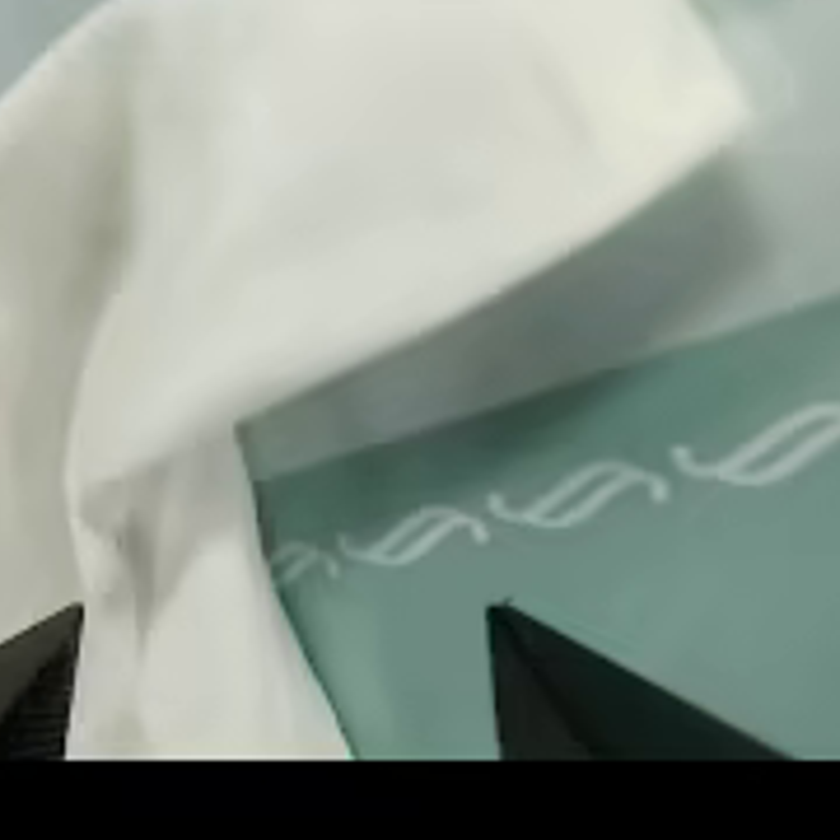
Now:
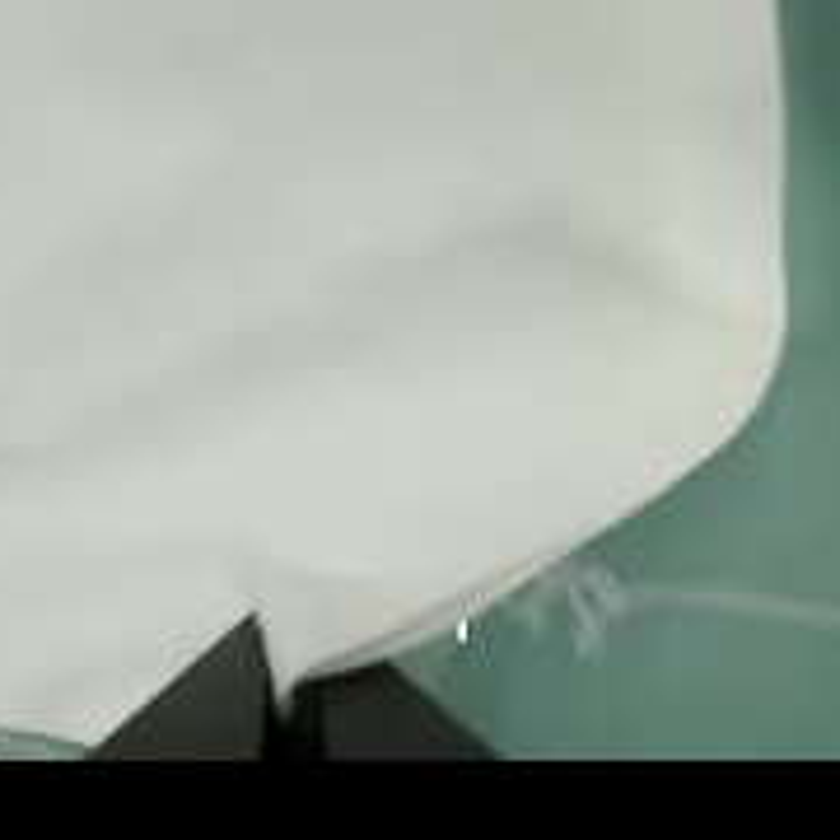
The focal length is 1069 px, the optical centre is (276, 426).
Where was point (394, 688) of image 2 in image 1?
on the gripper
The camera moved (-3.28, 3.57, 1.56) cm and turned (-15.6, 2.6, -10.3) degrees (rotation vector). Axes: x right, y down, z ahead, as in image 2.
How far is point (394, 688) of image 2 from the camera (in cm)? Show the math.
Match in image 1: it moves with the camera, so can't triangulate
Estimated depth ≈ 15.4 cm
